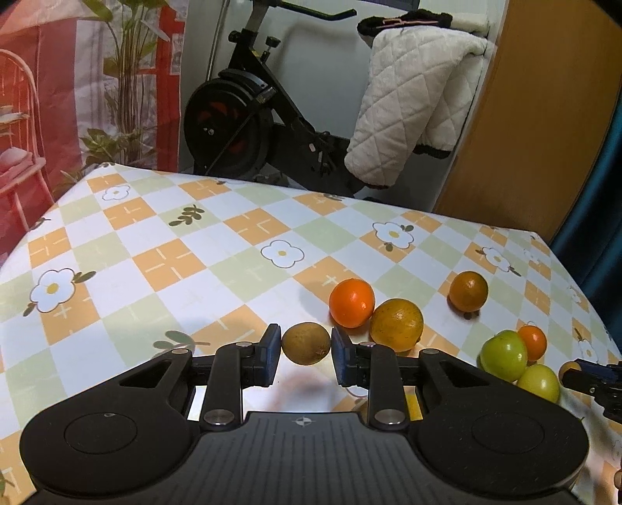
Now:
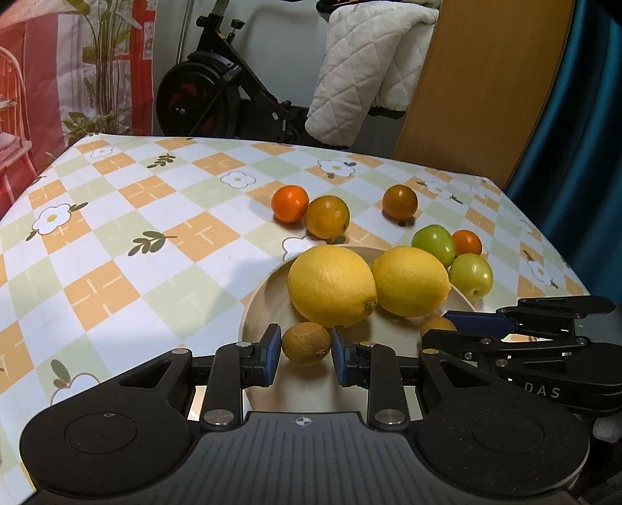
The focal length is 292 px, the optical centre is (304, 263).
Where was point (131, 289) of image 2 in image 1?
hidden
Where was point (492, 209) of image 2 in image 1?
[546, 278]
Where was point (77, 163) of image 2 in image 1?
[86, 206]
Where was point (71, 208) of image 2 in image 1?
[75, 277]
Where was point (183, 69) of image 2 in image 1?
[213, 87]
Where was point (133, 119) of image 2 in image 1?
[157, 139]
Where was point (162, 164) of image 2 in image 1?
[188, 221]
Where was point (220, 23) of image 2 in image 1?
[254, 40]
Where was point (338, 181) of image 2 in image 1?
[397, 255]
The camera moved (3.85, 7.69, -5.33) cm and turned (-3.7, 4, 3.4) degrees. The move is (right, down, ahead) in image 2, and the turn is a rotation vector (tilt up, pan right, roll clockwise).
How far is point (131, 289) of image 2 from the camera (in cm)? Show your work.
In image 1: hidden, so can't triangulate
Depth: about 20.4 cm
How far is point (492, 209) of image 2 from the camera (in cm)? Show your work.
In image 1: (546, 278)
Lens distortion: too large to triangulate
Depth: about 45.1 cm
